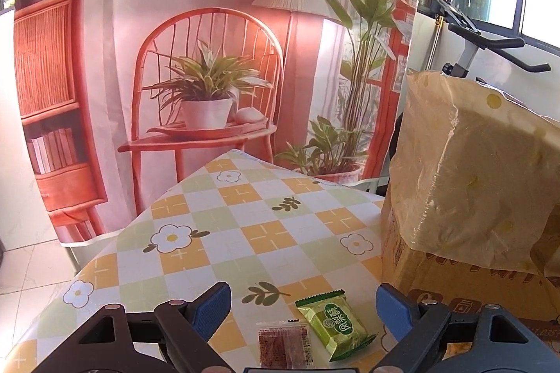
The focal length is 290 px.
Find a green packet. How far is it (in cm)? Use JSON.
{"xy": [341, 332], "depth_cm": 24.5}
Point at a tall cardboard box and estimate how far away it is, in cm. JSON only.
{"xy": [502, 207], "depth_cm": 18.1}
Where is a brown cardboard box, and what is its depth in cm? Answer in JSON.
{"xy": [421, 275], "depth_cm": 23.7}
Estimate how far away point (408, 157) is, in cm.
27.0
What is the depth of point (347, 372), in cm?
6.0
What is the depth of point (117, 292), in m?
0.26
